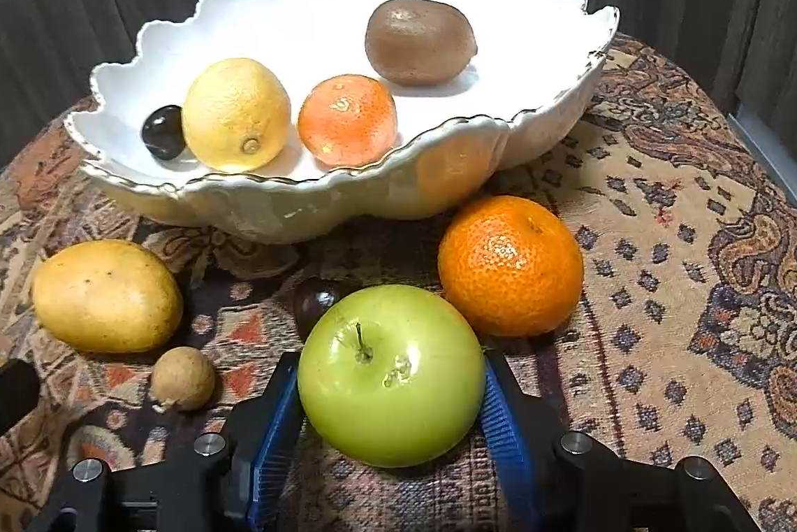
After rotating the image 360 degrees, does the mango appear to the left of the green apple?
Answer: Yes
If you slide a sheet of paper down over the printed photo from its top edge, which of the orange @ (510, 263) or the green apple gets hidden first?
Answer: The orange
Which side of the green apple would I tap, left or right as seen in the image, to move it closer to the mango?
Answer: Right
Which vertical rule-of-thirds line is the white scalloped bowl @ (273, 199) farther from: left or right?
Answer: Right
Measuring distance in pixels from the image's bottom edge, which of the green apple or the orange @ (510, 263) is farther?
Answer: The orange
